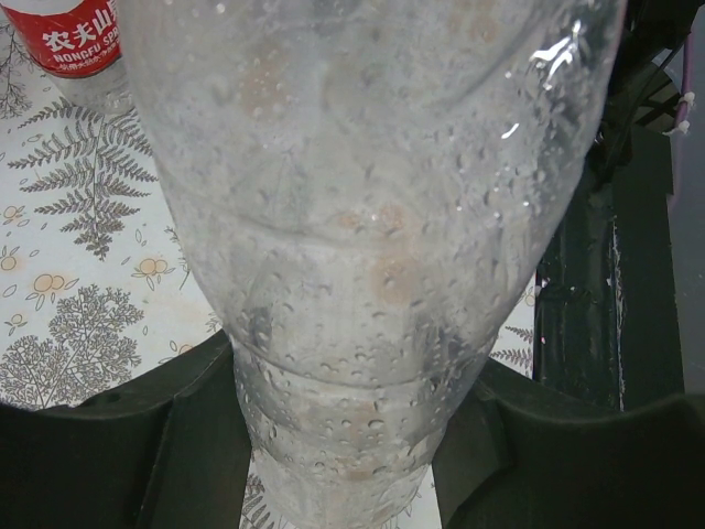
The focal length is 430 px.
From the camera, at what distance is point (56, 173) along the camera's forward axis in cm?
28.0

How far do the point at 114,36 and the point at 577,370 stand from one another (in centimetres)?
37.8

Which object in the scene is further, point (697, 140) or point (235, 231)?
point (697, 140)

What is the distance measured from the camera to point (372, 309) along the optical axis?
0.210ft

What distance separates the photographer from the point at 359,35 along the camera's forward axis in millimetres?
50

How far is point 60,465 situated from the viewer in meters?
0.044

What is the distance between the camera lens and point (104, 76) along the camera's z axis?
0.264 m

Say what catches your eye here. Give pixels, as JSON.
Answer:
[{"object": "red label band", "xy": [77, 39]}]

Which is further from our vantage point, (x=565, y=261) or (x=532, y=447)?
(x=565, y=261)

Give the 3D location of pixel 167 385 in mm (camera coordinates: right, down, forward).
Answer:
(-33, 22, 80)

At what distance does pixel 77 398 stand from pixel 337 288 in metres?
0.246

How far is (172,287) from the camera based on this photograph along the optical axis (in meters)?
0.273

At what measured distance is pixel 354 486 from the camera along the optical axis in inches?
3.96

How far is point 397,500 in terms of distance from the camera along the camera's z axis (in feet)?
0.382

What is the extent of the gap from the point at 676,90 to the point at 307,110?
523mm

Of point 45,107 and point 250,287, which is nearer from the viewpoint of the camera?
point 250,287

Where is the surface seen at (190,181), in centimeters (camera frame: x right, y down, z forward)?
(-2.3, -1.3, 6.4)

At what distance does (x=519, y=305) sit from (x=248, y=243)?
0.292 metres
